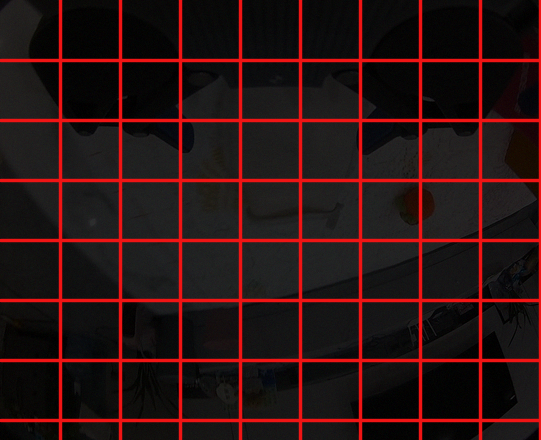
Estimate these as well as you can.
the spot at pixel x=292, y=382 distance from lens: 5 ft
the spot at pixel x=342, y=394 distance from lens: 4 ft
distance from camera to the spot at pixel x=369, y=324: 4 ft
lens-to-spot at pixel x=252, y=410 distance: 4 ft
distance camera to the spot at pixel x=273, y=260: 1 ft
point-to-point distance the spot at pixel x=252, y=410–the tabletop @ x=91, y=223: 5 ft
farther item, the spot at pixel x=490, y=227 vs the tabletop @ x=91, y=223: the spot at pixel x=490, y=227
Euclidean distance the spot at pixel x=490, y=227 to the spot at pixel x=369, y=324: 4 ft
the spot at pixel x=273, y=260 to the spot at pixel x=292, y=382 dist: 5 ft
